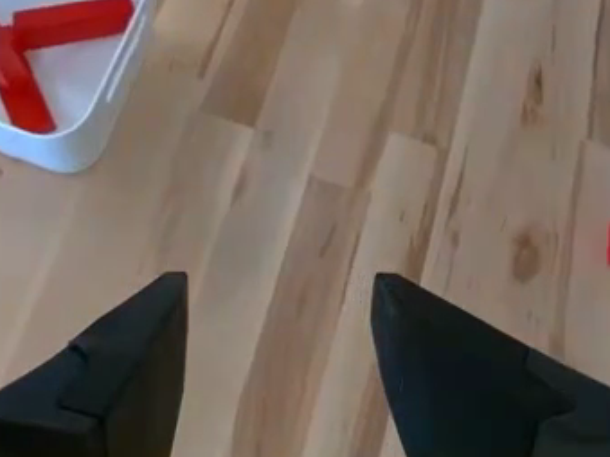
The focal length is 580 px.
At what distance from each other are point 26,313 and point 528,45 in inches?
15.62

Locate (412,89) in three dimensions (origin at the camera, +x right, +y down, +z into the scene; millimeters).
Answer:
(75, -99, 420)

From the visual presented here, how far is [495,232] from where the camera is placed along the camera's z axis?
15.92 inches

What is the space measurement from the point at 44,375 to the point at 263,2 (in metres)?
0.394

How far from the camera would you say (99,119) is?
310 mm

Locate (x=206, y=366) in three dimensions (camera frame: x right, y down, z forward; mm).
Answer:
(-60, 82, 348)

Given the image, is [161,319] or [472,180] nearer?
[161,319]

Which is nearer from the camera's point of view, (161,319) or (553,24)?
(161,319)

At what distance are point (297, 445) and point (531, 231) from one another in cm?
20.9

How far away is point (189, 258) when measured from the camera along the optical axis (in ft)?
1.183

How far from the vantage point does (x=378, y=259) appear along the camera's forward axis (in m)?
0.385

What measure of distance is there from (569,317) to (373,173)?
15.6 cm

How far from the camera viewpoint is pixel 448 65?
43.0 cm

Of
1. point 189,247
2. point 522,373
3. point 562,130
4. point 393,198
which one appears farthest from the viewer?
point 562,130

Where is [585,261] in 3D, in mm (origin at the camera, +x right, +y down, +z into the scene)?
(185, 21, 412)

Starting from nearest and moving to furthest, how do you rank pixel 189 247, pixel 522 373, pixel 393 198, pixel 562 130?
1. pixel 522 373
2. pixel 189 247
3. pixel 393 198
4. pixel 562 130

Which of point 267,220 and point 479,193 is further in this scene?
point 479,193

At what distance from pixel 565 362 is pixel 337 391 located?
0.149m

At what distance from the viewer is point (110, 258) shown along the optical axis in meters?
0.351

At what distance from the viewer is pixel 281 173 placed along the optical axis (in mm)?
386

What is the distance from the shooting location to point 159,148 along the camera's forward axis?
37.4 cm

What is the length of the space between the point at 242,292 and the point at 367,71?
0.595 feet

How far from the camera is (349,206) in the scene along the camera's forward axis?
0.389 metres
